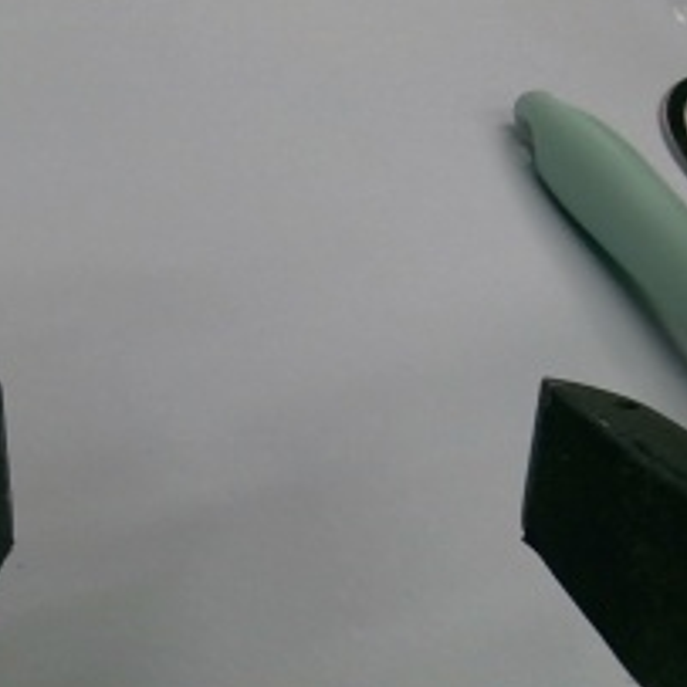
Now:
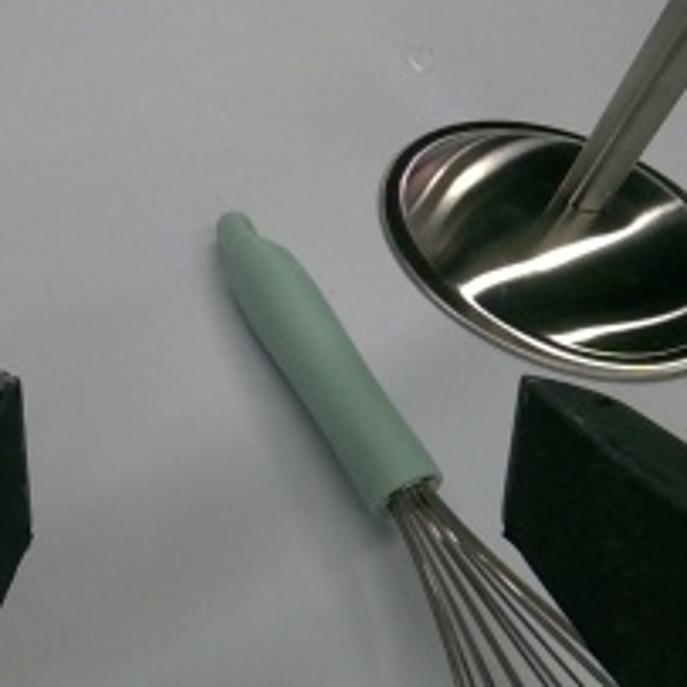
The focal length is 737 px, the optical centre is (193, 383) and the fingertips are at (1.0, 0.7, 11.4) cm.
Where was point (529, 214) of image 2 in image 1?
out of view
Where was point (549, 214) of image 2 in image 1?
out of view
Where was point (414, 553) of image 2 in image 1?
out of view
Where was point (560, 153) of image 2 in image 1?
out of view
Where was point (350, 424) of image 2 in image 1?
out of view
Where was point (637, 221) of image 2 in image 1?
out of view
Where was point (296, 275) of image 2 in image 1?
[614, 139]
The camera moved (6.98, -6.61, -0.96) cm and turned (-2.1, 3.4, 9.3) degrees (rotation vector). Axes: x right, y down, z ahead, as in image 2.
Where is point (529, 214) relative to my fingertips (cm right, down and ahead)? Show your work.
Same point in image 1: out of view, so can't triangulate
Depth by eye: about 29.1 cm
Right of the camera = (x - centre x) * depth / focal length = (529 - 193) * 29.1 / 737 = 13.3 cm
Down from the camera = (y - centre y) * depth / focal length = (214 - 383) * 29.1 / 737 = -6.7 cm
From the fingertips = (right, down, depth) - fingertips = (13.3, -6.7, 29.1) - (1.0, 0.7, 11.4) = (12.3, -7.4, 17.7) cm
Between the fingers? no
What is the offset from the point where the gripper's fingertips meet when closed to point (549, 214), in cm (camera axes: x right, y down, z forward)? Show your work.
Same point in image 1: out of view, so can't triangulate
Depth by eye: about 28.8 cm
Right of the camera = (x - centre x) * depth / focal length = (549 - 193) * 28.8 / 737 = 13.9 cm
Down from the camera = (y - centre y) * depth / focal length = (214 - 383) * 28.8 / 737 = -6.6 cm
From the fingertips = (right, down, depth) - fingertips = (13.9, -6.6, 28.8) - (1.0, 0.7, 11.4) = (12.9, -7.3, 17.4) cm
Between the fingers? no
